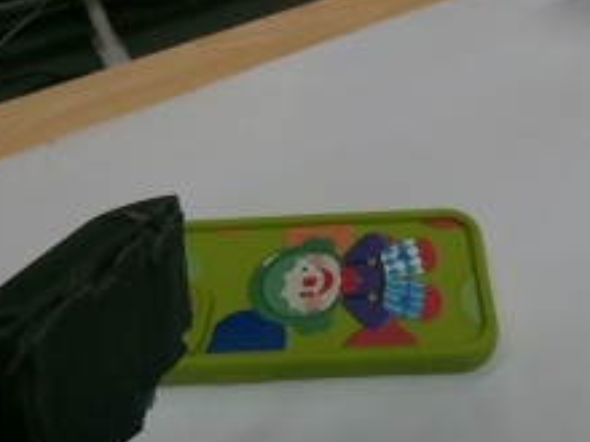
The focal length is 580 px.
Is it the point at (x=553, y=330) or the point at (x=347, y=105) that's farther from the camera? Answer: The point at (x=347, y=105)
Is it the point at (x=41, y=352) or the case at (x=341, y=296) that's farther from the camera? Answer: The case at (x=341, y=296)
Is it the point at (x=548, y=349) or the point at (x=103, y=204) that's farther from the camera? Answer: The point at (x=103, y=204)
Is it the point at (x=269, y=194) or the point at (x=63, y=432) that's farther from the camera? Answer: The point at (x=269, y=194)
